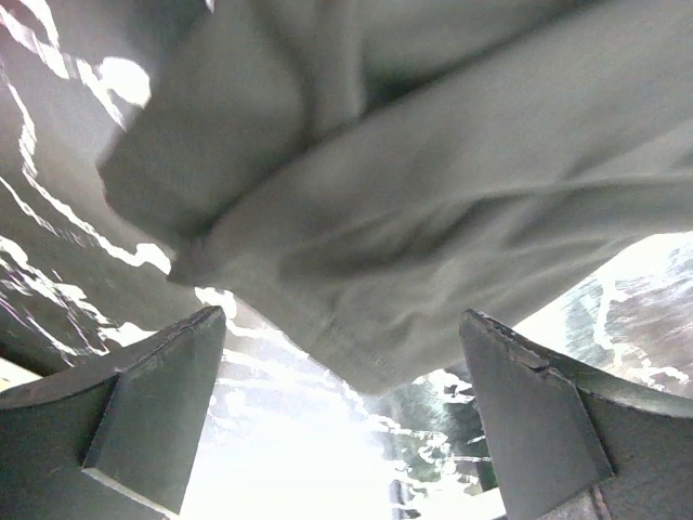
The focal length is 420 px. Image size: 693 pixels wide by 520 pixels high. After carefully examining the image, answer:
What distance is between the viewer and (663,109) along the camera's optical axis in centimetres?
12.6

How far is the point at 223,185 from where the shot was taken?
152 mm

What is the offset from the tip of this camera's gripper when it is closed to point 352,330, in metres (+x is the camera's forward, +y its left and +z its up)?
(0.040, -0.004, -0.011)

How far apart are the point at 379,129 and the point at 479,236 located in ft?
0.175

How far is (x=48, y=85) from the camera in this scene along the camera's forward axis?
0.138 meters

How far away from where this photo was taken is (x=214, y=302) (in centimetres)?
20.2

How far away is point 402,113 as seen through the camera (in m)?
0.128

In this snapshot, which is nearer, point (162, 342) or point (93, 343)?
point (162, 342)

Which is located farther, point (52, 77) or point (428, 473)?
point (428, 473)

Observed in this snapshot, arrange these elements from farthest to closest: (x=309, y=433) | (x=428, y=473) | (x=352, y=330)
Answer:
(x=428, y=473)
(x=309, y=433)
(x=352, y=330)

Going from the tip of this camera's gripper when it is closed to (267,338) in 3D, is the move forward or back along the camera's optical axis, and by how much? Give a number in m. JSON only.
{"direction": "forward", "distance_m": 0.070}

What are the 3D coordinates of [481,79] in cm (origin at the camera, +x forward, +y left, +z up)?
(12.5, -4.0, 5.5)

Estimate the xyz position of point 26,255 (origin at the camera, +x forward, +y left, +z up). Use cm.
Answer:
(18.0, 13.9, 0.4)

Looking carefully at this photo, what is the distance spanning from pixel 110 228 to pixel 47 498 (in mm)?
131

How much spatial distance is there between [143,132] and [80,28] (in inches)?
1.33

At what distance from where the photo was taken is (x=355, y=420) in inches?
10.68

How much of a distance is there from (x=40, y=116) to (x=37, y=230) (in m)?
0.051

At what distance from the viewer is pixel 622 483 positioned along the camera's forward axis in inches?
2.52

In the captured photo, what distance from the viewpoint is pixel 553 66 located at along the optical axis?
12.4cm

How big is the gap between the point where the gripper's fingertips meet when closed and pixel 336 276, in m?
0.024

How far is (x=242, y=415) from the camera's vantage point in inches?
10.32

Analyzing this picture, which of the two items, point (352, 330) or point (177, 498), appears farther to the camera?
point (352, 330)

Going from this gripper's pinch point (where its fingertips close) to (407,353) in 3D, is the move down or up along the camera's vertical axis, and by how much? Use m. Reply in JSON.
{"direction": "down", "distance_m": 0.022}

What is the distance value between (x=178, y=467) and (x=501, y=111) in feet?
0.445

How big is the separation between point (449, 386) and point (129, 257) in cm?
18.7

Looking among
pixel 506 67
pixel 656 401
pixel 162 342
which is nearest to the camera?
pixel 656 401

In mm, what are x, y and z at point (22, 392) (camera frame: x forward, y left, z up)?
(73, 57, -22)
